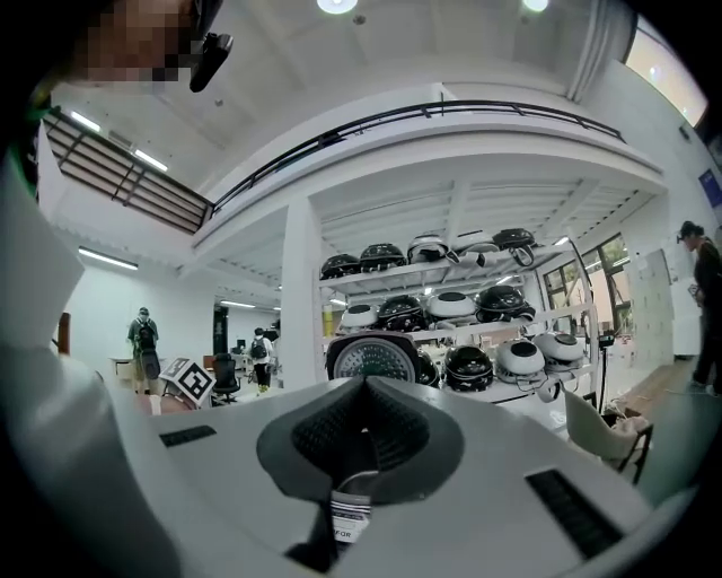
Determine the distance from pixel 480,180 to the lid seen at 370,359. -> 208.9 cm
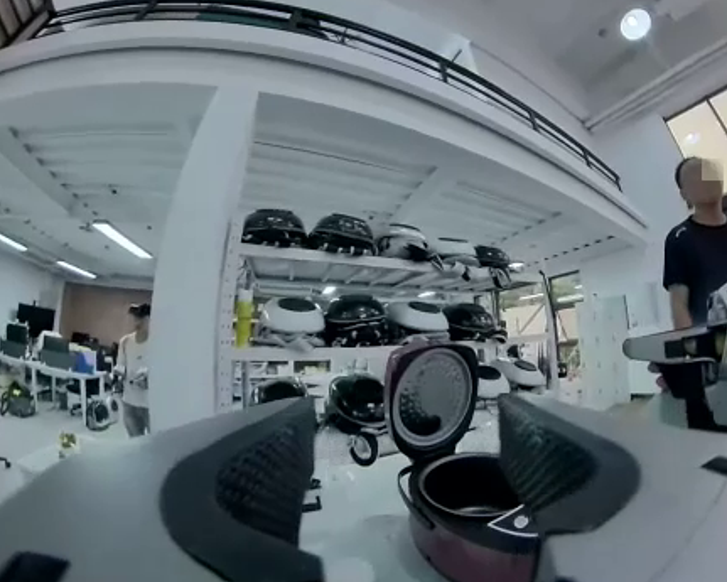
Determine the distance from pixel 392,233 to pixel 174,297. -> 102.9 cm
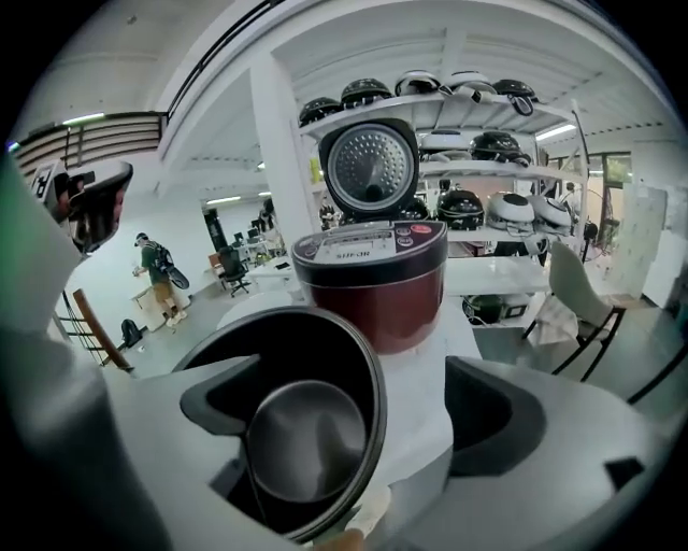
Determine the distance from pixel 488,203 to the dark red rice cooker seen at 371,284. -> 142.2 cm
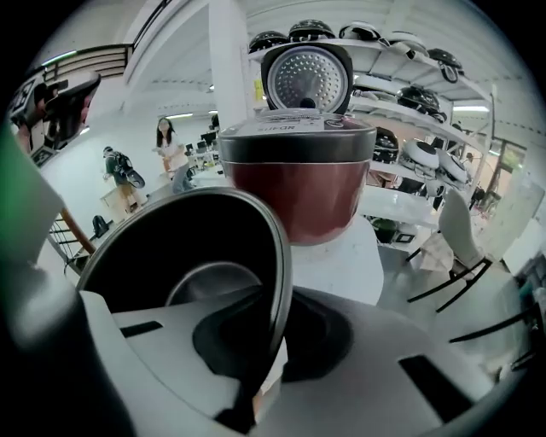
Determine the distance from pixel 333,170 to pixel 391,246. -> 174.5 cm
